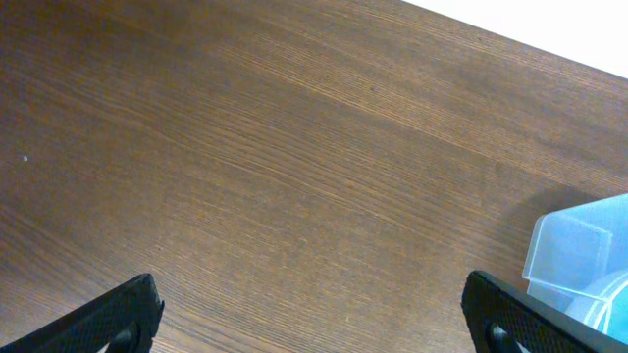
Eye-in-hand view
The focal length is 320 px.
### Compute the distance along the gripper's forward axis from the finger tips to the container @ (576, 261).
I'd say 17.3 cm.

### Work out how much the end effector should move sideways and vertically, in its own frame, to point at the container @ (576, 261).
Shift 25.8 cm right and 14.0 cm down.

